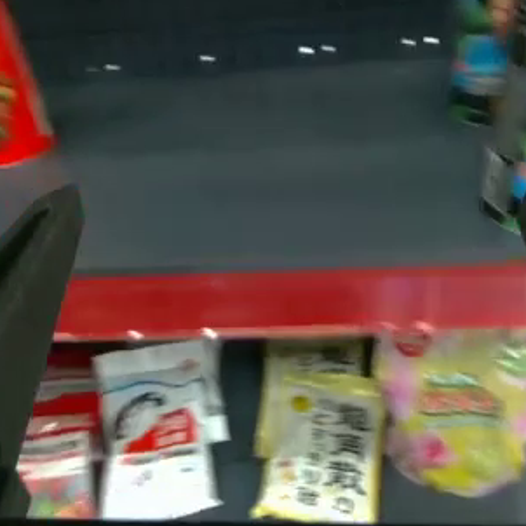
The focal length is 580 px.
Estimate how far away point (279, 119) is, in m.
0.48
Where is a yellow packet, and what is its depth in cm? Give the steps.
Position in the image: (323, 462)
Edges: (275, 445), (380, 451)
Apparent size = √((380 − 275)² + (451 − 445)²) = 105 px
Physical size ≈ 11.8 cm
Depth = focal length × physical size / apparent size = 580 × 11.8 / 105 = 65.2 cm
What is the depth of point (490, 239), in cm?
32.9
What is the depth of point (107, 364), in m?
0.73
